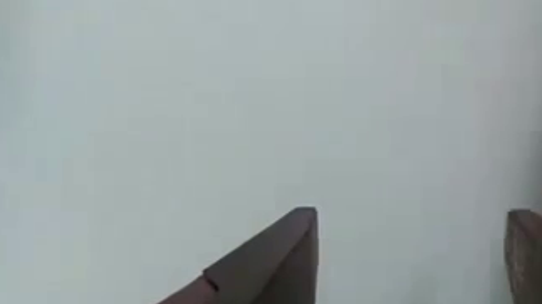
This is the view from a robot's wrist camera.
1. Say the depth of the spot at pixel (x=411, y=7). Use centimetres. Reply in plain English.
Measured from the camera, the spot at pixel (x=411, y=7) is 19.1 cm away.
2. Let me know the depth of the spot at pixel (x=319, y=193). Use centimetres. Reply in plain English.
Along the camera's viewing axis, the spot at pixel (x=319, y=193) is 17.5 cm out.
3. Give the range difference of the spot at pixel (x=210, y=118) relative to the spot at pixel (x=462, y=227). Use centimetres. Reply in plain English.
The depth of the spot at pixel (x=210, y=118) exceeds that of the spot at pixel (x=462, y=227) by 2.9 cm.
